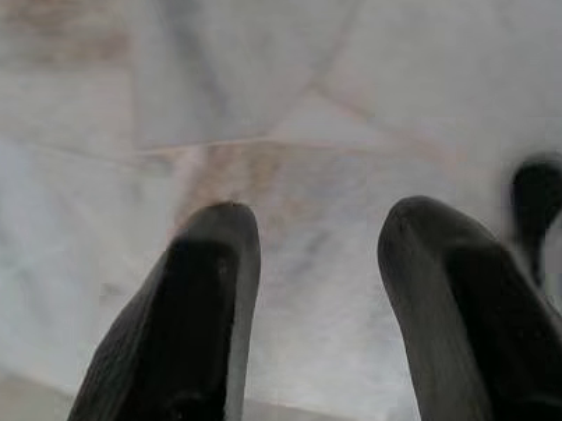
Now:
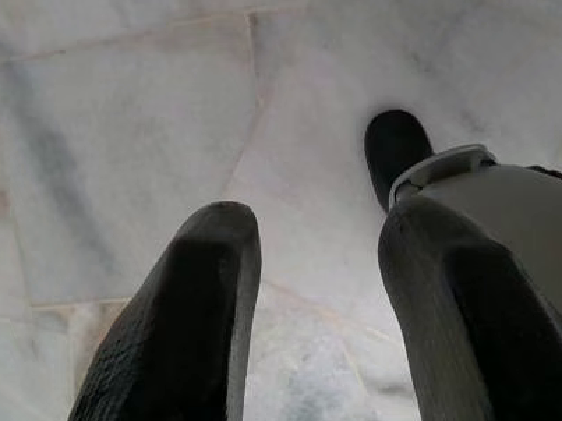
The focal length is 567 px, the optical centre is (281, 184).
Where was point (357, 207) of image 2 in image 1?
[480, 46]
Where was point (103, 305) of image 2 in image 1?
[212, 148]
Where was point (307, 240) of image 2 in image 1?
[425, 80]
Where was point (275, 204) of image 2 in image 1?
[394, 43]
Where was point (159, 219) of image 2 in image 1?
[276, 60]
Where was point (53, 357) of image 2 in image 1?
[155, 203]
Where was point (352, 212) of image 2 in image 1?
[473, 51]
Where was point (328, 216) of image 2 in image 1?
[448, 56]
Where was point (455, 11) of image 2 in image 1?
out of view
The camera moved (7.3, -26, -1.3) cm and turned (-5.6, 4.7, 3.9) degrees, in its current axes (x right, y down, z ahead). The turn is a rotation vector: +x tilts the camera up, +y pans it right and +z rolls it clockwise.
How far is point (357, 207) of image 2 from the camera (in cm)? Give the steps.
Same point in image 1: (480, 46)
Lens distortion: small
Corrected for the turn = (480, 46) rotated by (5.6, -4.7, -3.9) degrees = (423, -22)
Parallax in y = -22 - 207 = -229 px
Pixels from centre = -22 - 184 = -206 px
Depth = (focal length * move down - pixels from centre * move ahead) / parallax = (567 * (-26) - (-206) * (-1.3)) / (-229) = (-14742 - 267.8) / (-229) = -15009.8 / (-229) = 65.5 cm
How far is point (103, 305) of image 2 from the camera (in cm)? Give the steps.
Same point in image 1: (212, 148)
Lens distortion: small
Corrected for the turn = (212, 148) rotated by (5.6, -4.7, -3.9) degrees = (159, 97)
Parallax in y = 97 - 305 = -208 px
Pixels from centre = 97 - 184 = -87 px
Depth = (focal length * move down - pixels from centre * move ahead) / parallax = (567 * (-26) - (-87) * (-1.3)) / (-208) = (-14742 - 113.1) / (-208) = -14855.1 / (-208) = 71.4 cm
